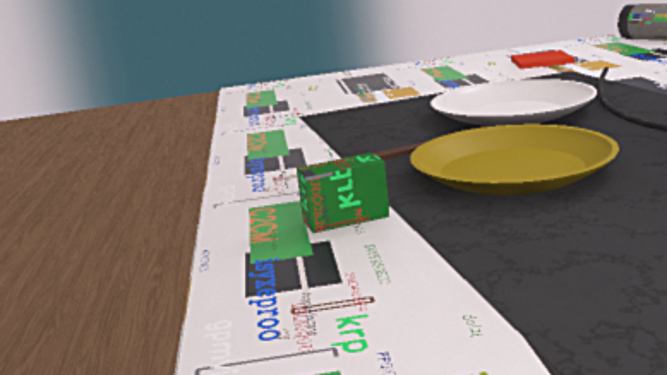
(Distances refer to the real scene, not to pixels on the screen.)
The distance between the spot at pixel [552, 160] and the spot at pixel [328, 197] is 18.6 cm.
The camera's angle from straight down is 72 deg.
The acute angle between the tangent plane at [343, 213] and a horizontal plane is 90 deg.
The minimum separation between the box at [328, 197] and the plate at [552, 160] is 3.7 cm.
